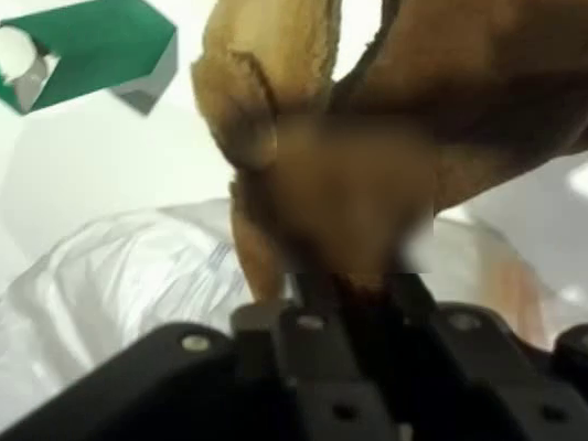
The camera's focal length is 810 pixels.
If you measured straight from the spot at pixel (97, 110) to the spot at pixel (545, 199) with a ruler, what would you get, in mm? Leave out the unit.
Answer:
253
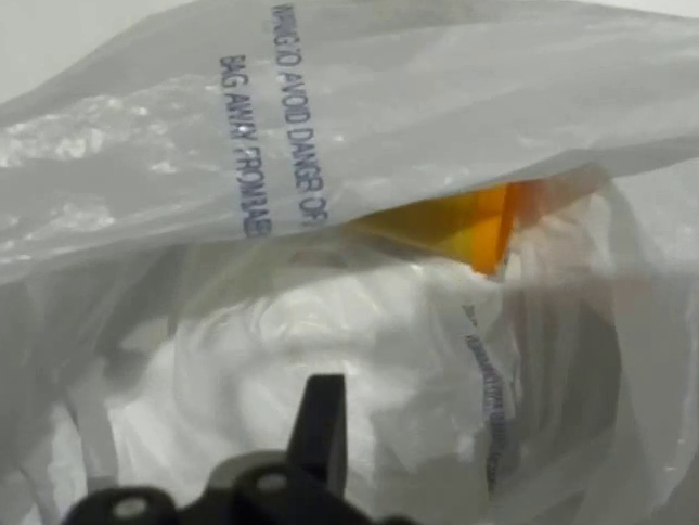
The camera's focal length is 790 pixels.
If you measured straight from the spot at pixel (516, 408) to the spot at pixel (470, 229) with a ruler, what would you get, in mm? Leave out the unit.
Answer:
73
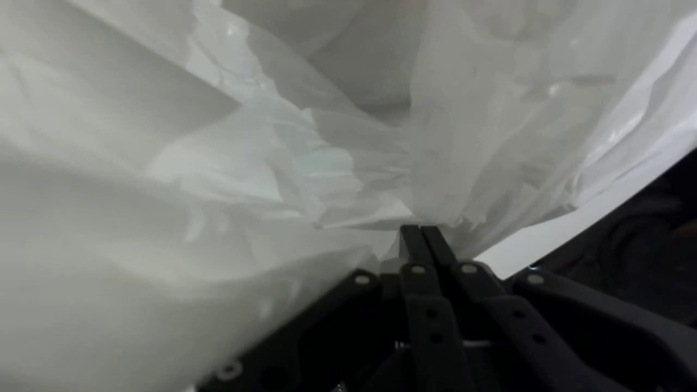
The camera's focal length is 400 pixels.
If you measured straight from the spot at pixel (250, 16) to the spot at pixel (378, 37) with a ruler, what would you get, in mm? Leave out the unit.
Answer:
65
